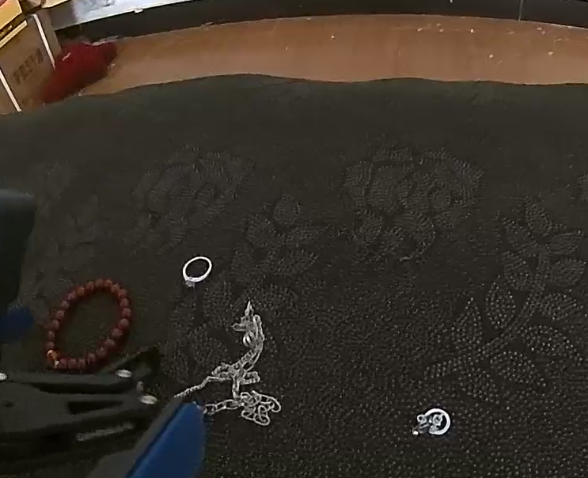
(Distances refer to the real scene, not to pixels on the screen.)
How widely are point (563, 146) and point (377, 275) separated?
0.609ft

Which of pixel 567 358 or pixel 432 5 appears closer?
pixel 567 358

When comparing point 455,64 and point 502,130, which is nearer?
point 502,130

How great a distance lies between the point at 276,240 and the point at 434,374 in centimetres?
13.0

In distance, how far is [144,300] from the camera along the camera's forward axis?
296mm

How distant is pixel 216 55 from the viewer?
142.9cm

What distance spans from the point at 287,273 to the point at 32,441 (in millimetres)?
174

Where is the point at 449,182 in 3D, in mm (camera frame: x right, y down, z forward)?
(105, -39, 316)

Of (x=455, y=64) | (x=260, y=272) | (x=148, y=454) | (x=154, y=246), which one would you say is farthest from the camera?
(x=455, y=64)

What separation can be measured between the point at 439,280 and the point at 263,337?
4.12 inches

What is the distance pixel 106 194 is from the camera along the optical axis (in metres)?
0.37

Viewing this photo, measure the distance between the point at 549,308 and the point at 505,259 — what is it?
41 millimetres

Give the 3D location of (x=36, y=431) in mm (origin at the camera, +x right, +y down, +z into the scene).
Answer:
(-105, 71, 160)

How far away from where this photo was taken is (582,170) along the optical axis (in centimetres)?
30.4

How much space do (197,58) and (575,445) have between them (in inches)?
58.29

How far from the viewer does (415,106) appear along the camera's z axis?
0.38 meters

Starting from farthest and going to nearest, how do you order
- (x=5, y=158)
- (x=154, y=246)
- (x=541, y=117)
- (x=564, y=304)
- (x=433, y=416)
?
(x=5, y=158)
(x=541, y=117)
(x=154, y=246)
(x=564, y=304)
(x=433, y=416)

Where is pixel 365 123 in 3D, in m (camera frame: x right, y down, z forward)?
(0.053, -0.091, 0.370)

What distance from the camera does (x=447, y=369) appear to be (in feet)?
0.76

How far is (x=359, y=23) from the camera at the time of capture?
1422 mm

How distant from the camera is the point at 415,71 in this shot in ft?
3.94

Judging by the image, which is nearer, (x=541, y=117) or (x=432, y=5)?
(x=541, y=117)

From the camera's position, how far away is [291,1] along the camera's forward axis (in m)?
1.47
